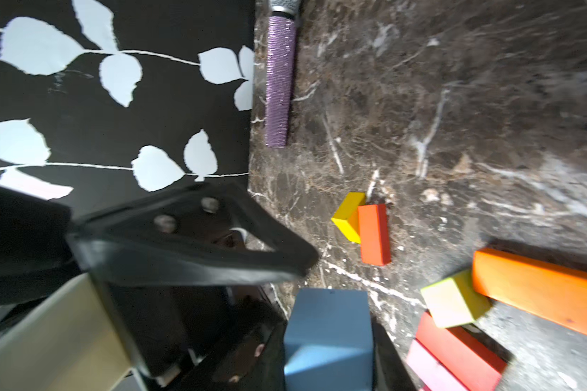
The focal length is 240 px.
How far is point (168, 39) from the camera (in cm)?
49.1
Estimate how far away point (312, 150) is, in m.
0.36
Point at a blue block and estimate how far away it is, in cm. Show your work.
Location: (329, 330)
Edges: (284, 346), (373, 346)
Size in pixels = 373 - 284 = 89 px
Real size ~ 3.0 cm
Distance from the camera = focal length * real size / size in pixels = 240 * 3.0 / 89 = 8.1 cm
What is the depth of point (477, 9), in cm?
17.4
